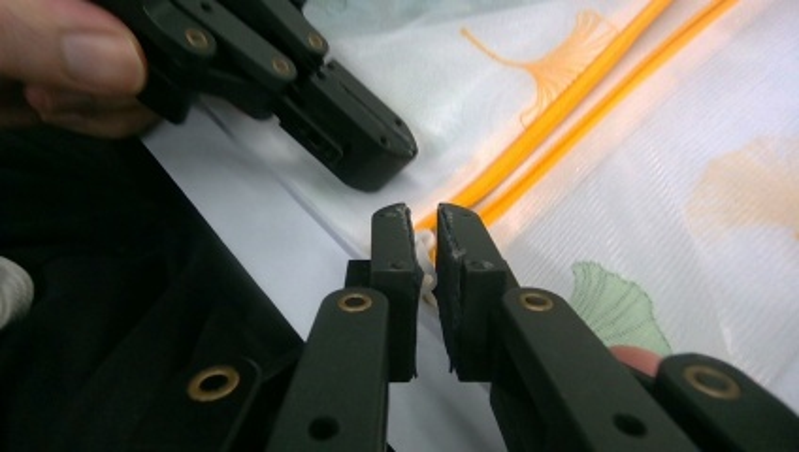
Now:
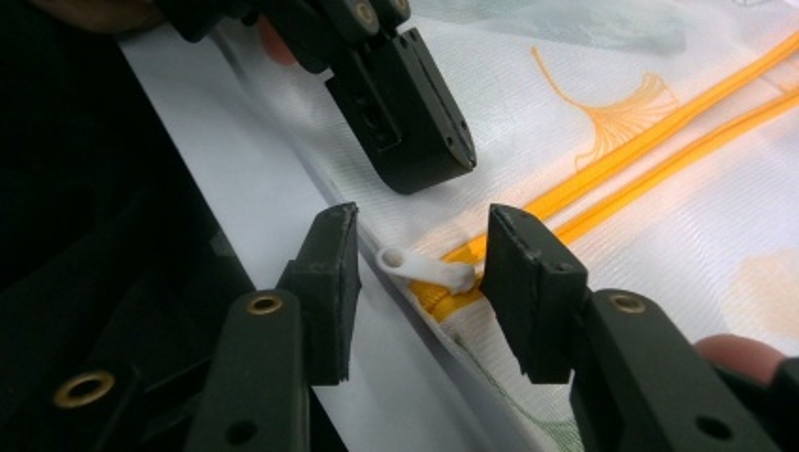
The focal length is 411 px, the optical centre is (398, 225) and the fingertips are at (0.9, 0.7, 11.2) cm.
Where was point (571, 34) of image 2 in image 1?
[501, 1]
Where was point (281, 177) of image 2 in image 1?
[274, 206]
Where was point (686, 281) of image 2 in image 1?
[647, 196]
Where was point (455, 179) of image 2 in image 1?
[407, 168]
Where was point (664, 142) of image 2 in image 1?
[610, 70]
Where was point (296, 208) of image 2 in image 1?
[290, 228]
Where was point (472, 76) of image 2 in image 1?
[415, 71]
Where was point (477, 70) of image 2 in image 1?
[419, 65]
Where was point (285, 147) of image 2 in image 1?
[272, 181]
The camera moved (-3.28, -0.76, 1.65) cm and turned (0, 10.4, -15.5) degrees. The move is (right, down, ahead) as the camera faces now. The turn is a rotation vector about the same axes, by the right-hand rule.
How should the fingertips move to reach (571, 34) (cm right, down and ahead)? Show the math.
Match in image 1: (501, 1)
Lens distortion: small
Corrected for the turn = (501, 1) rotated by (0, -10.4, 15.5) degrees = (478, 34)
Shift in x = 478 - 571 = -93 px
Pixels from centre = 478 - 398 = 80 px
Depth = (focal length · move right - pixels from centre · move ahead) / shift = (411 · (-3.28) - 80 · 1.65) / (-93) = (-1348.08 - 132) / (-93) = -1480.08 / (-93) = 15.9 cm
Right of the camera ≈ 6.8 cm
Down from the camera ≈ -7.5 cm
From the fingertips = (right, down, depth) - fingertips = (6.8, -7.5, 15.9) - (0.9, 0.7, 11.2) = (5.9, -8.2, 4.7) cm
Between the fingers? no
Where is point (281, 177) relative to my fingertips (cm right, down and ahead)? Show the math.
Match in image 1: (274, 206)
Lens distortion: small
Corrected for the turn = (274, 206) rotated by (0, -10.4, 15.5) degrees = (199, 159)
Shift in x = 199 - 281 = -82 px
Pixels from centre = 199 - 398 = -199 px
Depth = (focal length · move right - pixels from centre · move ahead) / shift = (411 · (-3.28) - (-199) · 1.65) / (-82) = (-1348.08 - (-328.35)) / (-82) = -1019.73 / (-82) = 12.4 cm
Right of the camera = (x - centre x) · depth / focal length = (281 - 398) · 12.4 / 411 = -3.5 cm
Down from the camera = (y - centre y) · depth / focal length = (177 - 225) · 12.4 / 411 = -1.4 cm
From the fingertips = (right, down, depth) - fingertips = (-3.5, -1.4, 12.4) - (0.9, 0.7, 11.2) = (-4.4, -2.1, 1.2) cm
Between the fingers? no
